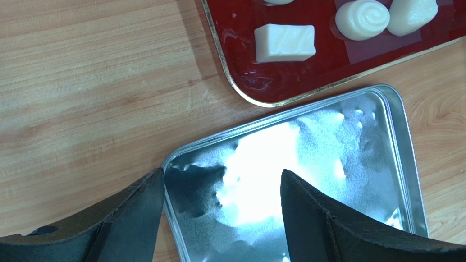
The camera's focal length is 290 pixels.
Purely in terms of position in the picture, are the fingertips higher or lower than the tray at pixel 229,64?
Lower.
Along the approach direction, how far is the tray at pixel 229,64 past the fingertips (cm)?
Approx. 6.7 centimetres.
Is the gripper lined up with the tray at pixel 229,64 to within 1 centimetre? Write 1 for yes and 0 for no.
0
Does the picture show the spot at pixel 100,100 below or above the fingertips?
Above.
